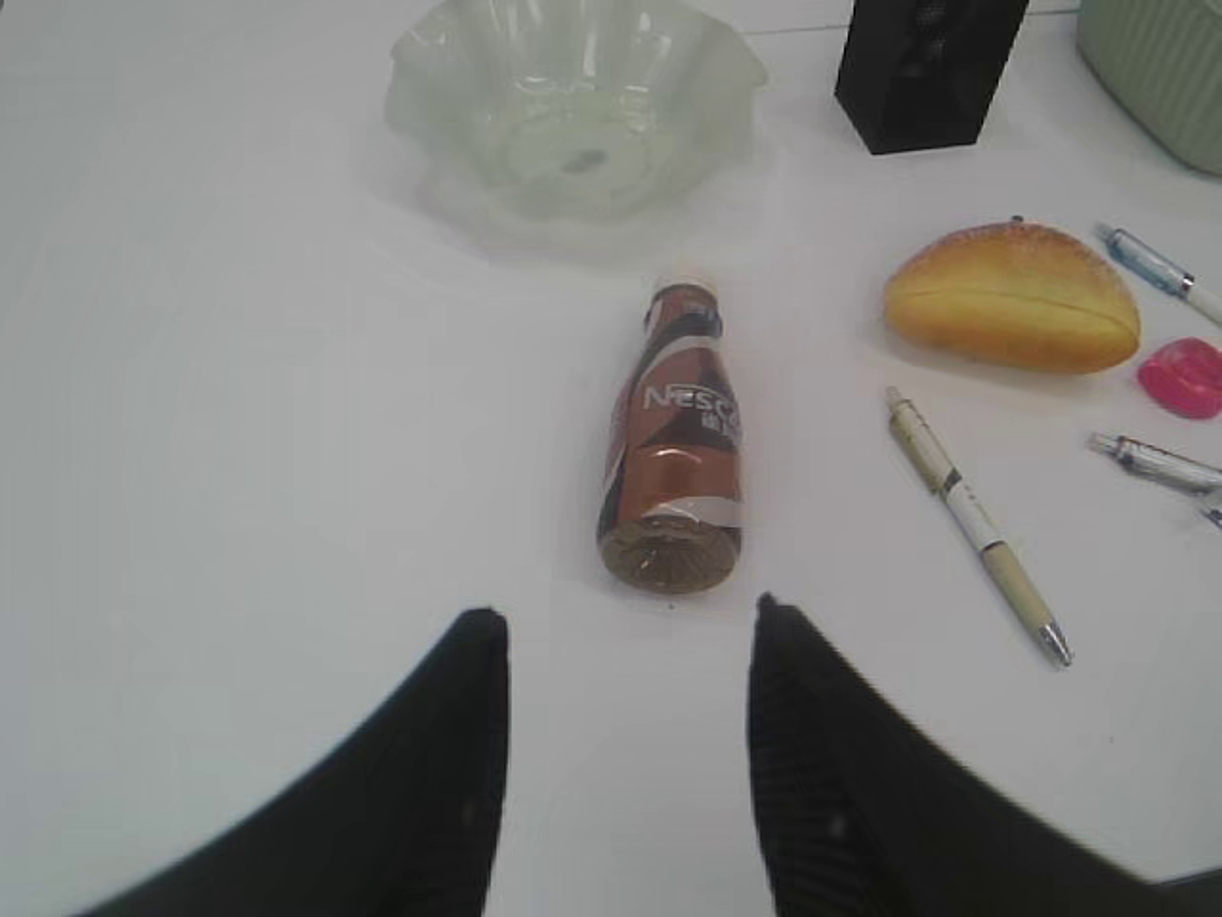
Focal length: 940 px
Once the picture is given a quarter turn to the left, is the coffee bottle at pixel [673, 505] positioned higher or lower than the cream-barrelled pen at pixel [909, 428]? lower
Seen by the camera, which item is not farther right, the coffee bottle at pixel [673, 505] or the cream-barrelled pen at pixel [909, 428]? the coffee bottle
